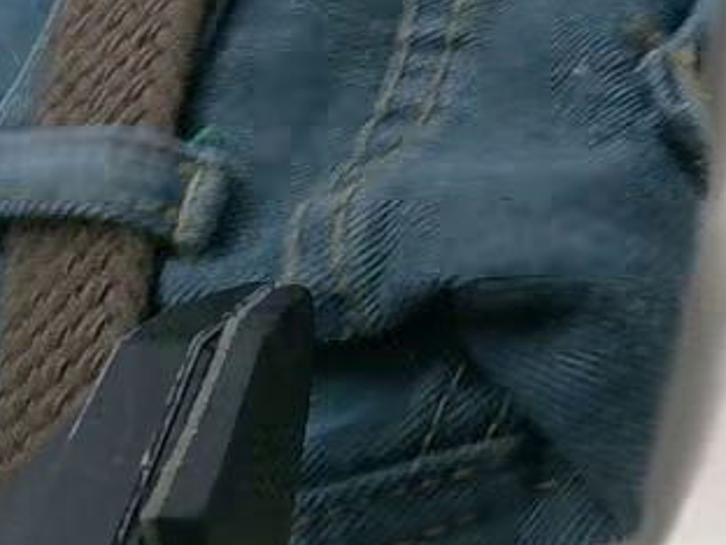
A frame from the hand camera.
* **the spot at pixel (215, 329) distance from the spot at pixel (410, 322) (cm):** 2.8
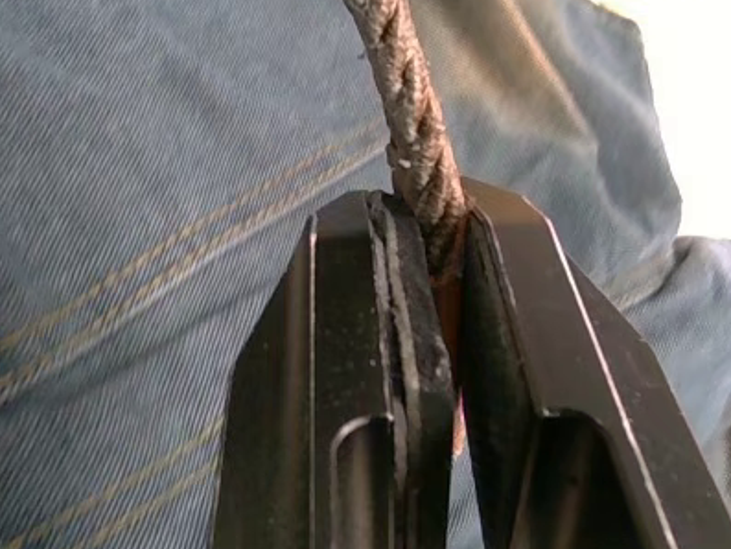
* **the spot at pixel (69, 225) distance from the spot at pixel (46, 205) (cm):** 0.6
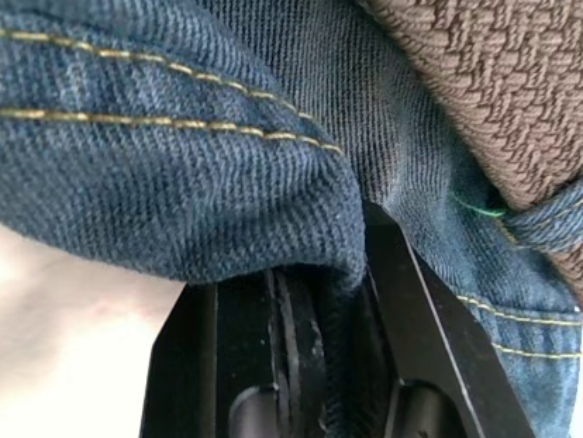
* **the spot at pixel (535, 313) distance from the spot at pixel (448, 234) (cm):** 3.0
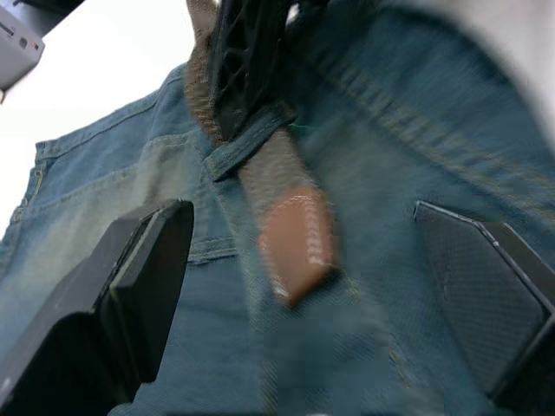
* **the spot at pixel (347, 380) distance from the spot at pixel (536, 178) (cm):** 7.6
